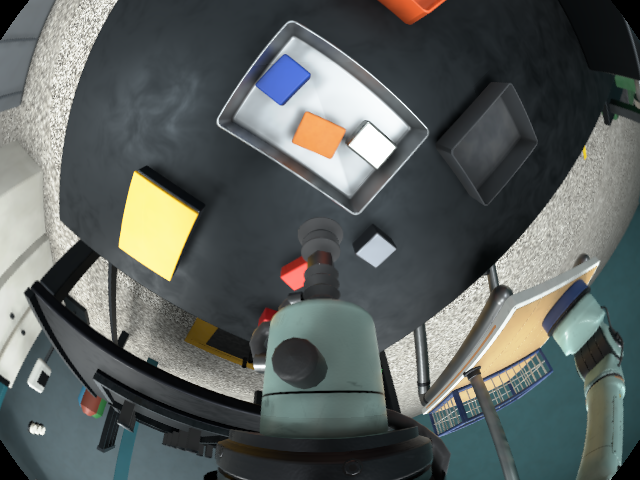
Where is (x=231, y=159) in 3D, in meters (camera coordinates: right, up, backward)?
(-0.117, 0.107, -0.273)

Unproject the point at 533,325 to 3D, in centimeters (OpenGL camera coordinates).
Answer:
(51.8, -20.7, -34.9)

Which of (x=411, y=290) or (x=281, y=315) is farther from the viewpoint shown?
(x=411, y=290)

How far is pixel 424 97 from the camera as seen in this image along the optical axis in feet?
0.783

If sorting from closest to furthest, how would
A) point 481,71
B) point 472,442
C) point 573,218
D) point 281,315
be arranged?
1. point 281,315
2. point 481,71
3. point 573,218
4. point 472,442

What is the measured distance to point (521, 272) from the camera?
169.3cm

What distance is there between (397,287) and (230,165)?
0.359 meters

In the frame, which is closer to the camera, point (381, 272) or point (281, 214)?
point (281, 214)

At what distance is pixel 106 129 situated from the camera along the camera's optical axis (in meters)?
0.214

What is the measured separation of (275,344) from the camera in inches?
2.54

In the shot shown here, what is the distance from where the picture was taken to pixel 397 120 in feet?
0.834

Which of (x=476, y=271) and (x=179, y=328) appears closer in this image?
(x=476, y=271)

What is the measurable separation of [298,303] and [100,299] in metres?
2.854

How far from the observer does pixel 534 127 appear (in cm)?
24.6

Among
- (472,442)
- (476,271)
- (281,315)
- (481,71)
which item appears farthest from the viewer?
(472,442)

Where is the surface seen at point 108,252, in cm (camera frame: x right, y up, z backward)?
(-44.8, -2.6, -33.3)

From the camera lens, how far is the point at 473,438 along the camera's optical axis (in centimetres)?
302.4

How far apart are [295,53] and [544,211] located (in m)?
2.322

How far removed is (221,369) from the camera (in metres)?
2.213

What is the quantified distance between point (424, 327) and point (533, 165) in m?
0.684

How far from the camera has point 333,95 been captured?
9.28 inches

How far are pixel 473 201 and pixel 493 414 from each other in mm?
479

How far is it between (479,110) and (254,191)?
33.2 centimetres
